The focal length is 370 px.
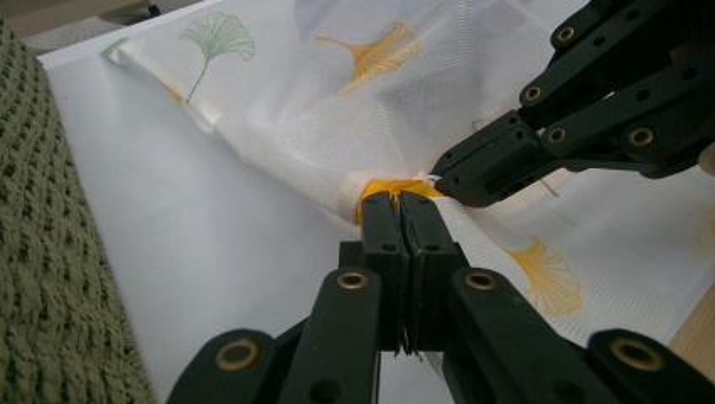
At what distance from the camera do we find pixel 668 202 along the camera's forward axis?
191 millimetres

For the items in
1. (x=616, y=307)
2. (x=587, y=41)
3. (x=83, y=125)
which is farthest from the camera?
(x=83, y=125)

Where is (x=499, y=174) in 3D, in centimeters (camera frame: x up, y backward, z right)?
(0.9, -12.2, 4.7)

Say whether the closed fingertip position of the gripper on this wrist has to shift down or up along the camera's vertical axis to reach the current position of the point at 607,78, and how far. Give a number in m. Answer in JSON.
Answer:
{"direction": "up", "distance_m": 0.046}

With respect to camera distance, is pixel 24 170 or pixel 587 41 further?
pixel 24 170

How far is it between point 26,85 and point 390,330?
0.306m

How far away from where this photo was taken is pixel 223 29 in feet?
0.769

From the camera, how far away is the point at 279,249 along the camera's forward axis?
190mm

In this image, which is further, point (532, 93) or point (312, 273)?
point (312, 273)

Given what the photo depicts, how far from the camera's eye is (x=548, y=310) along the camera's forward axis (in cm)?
15.9

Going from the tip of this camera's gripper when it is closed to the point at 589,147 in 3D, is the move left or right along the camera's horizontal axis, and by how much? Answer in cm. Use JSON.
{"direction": "right", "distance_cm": 5.7}

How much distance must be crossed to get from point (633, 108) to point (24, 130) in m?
0.273

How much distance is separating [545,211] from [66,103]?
358 millimetres

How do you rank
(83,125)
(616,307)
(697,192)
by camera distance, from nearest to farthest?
1. (616,307)
2. (697,192)
3. (83,125)

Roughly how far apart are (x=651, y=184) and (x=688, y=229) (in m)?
0.030

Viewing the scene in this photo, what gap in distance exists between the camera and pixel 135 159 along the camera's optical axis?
244 mm

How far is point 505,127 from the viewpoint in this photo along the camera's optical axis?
0.125 meters

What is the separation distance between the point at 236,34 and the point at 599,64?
205 mm

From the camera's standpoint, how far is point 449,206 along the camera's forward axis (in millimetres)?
121

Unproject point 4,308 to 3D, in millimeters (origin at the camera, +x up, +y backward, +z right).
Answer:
(-30, -102, -100)

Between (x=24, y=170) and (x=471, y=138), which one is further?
(x=24, y=170)

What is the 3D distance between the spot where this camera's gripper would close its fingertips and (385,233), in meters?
0.026

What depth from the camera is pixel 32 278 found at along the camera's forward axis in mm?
122

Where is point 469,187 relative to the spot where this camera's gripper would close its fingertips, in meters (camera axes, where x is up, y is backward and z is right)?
(0.012, -0.003, 0.026)

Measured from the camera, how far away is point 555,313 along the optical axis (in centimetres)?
15.8

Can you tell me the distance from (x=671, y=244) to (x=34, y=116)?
36.4 centimetres

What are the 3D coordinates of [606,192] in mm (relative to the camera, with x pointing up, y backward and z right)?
(5, -198, 135)
